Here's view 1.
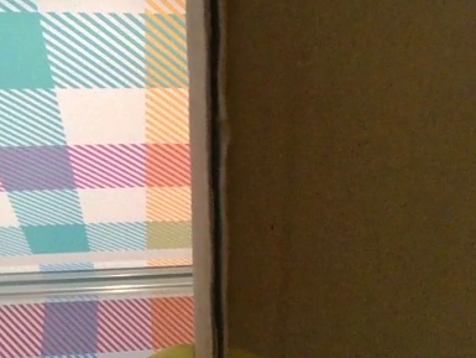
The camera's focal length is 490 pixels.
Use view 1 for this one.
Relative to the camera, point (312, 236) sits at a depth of 12.5 centimeters.
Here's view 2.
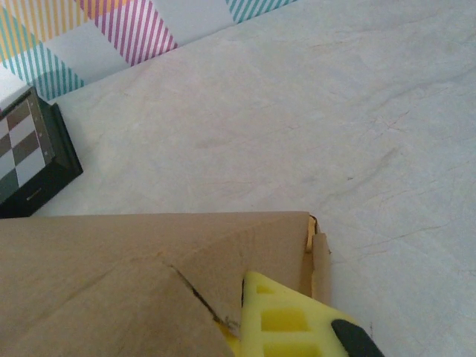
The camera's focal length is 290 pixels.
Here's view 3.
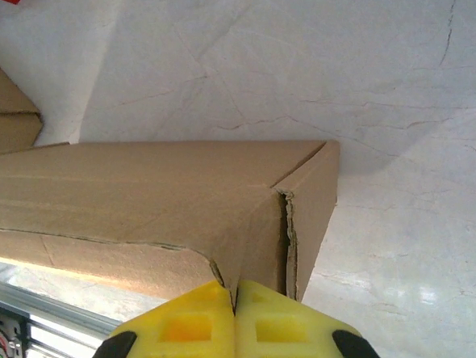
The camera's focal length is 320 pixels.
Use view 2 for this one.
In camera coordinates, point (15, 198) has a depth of 34.7 centimeters.
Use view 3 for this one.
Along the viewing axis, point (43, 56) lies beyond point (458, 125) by 12.4 centimeters.
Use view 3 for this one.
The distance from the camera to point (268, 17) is 25.8 centimeters.
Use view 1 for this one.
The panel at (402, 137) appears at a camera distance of 12.7 centimeters.
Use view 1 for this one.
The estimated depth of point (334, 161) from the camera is 12.1 centimeters.
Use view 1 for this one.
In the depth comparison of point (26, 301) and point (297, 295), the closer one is point (297, 295).
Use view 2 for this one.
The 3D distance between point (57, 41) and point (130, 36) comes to 10.4 centimeters.
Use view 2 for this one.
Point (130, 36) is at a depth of 40.6 centimeters.
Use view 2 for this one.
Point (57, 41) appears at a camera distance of 40.9 centimeters.
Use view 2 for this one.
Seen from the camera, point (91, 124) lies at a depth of 41.3 centimeters.
